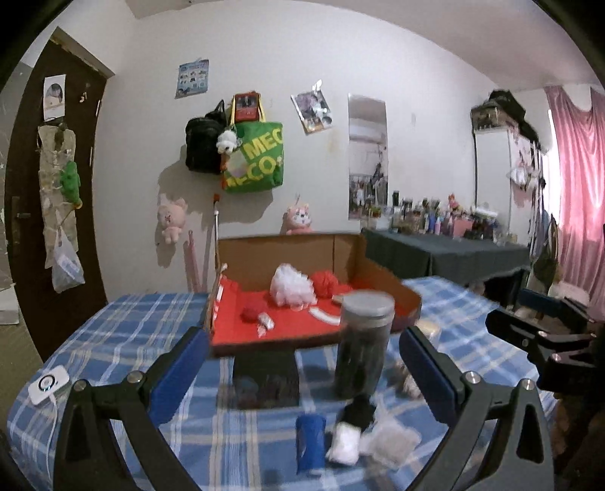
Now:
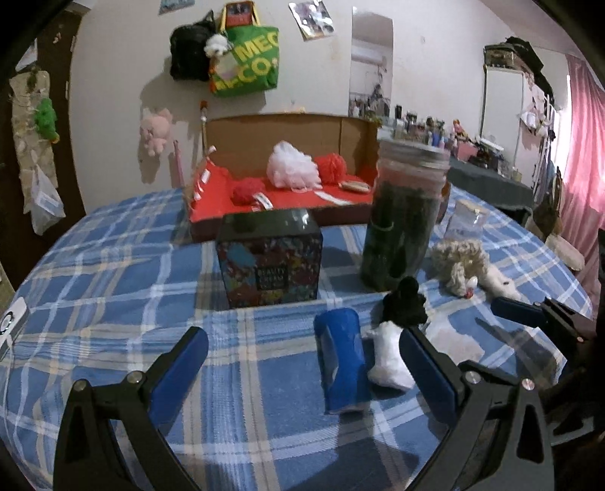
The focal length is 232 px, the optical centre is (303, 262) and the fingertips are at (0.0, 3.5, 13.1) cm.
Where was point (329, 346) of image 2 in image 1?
[302, 437]
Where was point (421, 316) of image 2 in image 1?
[371, 418]
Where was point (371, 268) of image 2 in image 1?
[339, 385]
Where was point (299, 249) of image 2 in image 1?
[283, 382]
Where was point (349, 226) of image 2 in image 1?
[331, 346]
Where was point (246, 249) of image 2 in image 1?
[251, 379]
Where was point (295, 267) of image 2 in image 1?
[283, 389]
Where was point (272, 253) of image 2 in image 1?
[268, 383]
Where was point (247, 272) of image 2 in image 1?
[251, 392]
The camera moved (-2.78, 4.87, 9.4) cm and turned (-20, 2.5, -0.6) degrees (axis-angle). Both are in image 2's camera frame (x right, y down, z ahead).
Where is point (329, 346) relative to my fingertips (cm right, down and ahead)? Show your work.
Same point in image 1: (302, 437)
Lens distortion: significant, but it mostly cancels in the depth
Without the rotation = (302, 437) rotated by (20, -2.5, 0.6) degrees = (292, 333)
Disparity in x = 292 - 329 = -37 px
Pixels from centre = 292 - 303 = -11 px
Depth = (focal length * move right - pixels from centre * move ahead) / disparity = (232 * (-2.78) - (-11) * 9.4) / (-37) = (-644.96 - (-103.4)) / (-37) = -541.56 / (-37) = 14.6 cm
Right of the camera: about 1.8 cm
Down from the camera: about 5.6 cm
Offset = (right, down, depth) - fingertips = (1.8, 5.6, 14.6) - (0.0, 3.5, 13.1) = (1.8, 2.1, 1.5) cm
Would closing now pinch that exact spot? no
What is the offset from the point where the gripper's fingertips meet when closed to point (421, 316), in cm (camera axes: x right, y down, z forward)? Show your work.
Same point in image 1: (371, 418)
Lens distortion: significant, but it mostly cancels in the depth
Without the rotation = (371, 418) rotated by (20, -2.5, 0.6) degrees = (350, 319)
Disparity in x = 350 - 421 = -71 px
Pixels from centre = 350 - 303 = 47 px
Depth = (focal length * move right - pixels from centre * move ahead) / disparity = (232 * (-2.78) - 47 * 9.4) / (-71) = (-644.96 - 441.8) / (-71) = -1086.76 / (-71) = 15.3 cm
Right of the camera: about 8.7 cm
Down from the camera: about 4.0 cm
Offset = (right, down, depth) - fingertips = (8.7, 4.0, 15.3) - (0.0, 3.5, 13.1) = (8.7, 0.5, 2.2) cm
Would closing now pinch that exact spot? no
